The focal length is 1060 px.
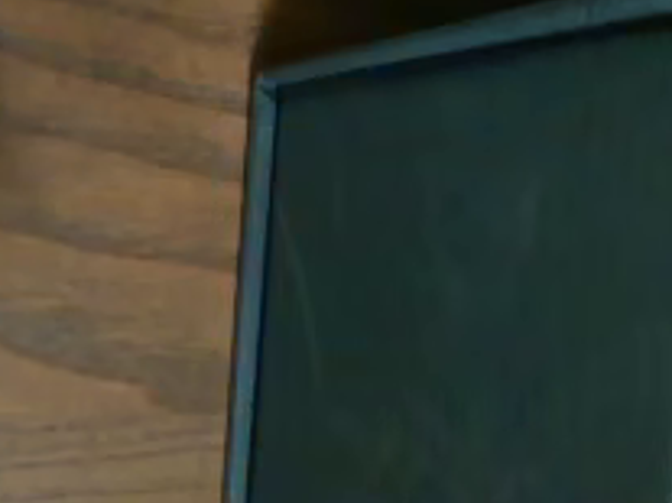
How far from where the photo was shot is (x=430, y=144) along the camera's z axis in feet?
0.459

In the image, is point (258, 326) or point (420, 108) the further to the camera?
point (258, 326)

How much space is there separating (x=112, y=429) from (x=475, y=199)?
65 millimetres

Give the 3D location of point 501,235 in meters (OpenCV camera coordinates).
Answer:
(0.019, -0.002, 0.130)

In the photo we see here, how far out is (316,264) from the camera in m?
0.157

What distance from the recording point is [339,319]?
15.2 cm

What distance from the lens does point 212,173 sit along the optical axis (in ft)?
0.545

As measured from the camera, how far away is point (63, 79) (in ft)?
0.495

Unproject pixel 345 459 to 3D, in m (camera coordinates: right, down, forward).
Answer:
(0.001, 0.029, 0.149)

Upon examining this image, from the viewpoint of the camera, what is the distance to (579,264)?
0.397 feet

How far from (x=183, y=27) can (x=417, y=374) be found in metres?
0.064

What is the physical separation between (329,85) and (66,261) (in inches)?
1.81

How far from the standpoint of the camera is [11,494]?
0.487 ft

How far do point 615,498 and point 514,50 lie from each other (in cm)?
5.2

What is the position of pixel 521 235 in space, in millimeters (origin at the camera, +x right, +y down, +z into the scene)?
(21, -2, 128)

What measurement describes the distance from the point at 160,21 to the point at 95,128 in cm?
1.9

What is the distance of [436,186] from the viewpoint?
5.45 inches

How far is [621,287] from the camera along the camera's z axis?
0.117 m

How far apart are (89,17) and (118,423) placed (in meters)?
0.061
